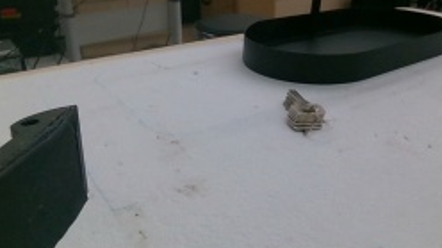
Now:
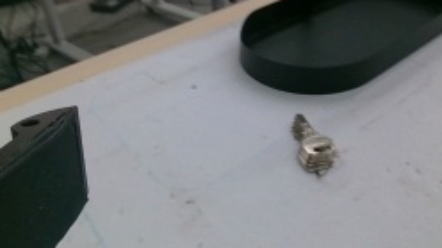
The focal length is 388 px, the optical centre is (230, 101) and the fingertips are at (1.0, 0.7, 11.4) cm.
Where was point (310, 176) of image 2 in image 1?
[297, 133]
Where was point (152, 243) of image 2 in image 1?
[130, 166]
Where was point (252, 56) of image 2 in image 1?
[252, 46]
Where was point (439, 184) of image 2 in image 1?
[425, 147]
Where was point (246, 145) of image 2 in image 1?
[238, 110]
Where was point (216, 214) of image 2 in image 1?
[198, 152]
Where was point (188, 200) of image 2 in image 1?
[172, 141]
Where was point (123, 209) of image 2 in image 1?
[109, 143]
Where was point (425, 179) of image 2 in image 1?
[412, 143]
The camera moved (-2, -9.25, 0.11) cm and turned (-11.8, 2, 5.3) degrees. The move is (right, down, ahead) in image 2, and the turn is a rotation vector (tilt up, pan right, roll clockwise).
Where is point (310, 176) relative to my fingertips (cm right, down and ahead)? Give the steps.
In image 1: (297, 133)
Lens distortion: small
With the camera's turn undone = (297, 133) rotated by (11.8, -2, -5.3) degrees = (282, 47)
Shift in y = 47 - 176 = -129 px
Pixels from centre = 47 - 101 = -54 px
Depth = (focal length * move down - pixels from centre * move ahead) / shift = (388 * (-9.25) - (-54) * 0.11) / (-129) = (-3589 - (-5.94)) / (-129) = -3583.06 / (-129) = 27.8 cm
Right of the camera = (x - centre x) * depth / focal length = (310 - 230) * 27.8 / 388 = 5.7 cm
Down from the camera = (y - centre y) * depth / focal length = (176 - 101) * 27.8 / 388 = 5.4 cm
Offset = (right, down, depth) - fingertips = (5.7, 5.4, 27.8) - (1.0, 0.7, 11.4) = (4.7, 4.7, 16.4) cm
Between the fingers? no
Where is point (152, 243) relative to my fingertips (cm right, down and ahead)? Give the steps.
In image 1: (130, 166)
Lens distortion: small
With the camera's turn undone = (130, 166) rotated by (11.8, -2, -5.3) degrees = (120, 95)
Shift in y = 95 - 243 = -148 px
Pixels from centre = 95 - 101 = -6 px
Depth = (focal length * move down - pixels from centre * move ahead) / shift = (388 * (-9.25) - (-6) * 0.11) / (-148) = (-3589 - (-0.66)) / (-148) = -3588.34 / (-148) = 24.2 cm
Right of the camera = (x - centre x) * depth / focal length = (152 - 230) * 24.2 / 388 = -4.9 cm
Down from the camera = (y - centre y) * depth / focal length = (243 - 101) * 24.2 / 388 = 8.9 cm
Offset = (right, down, depth) - fingertips = (-4.9, 8.9, 24.2) - (1.0, 0.7, 11.4) = (-5.9, 8.2, 12.8) cm
Between the fingers? no
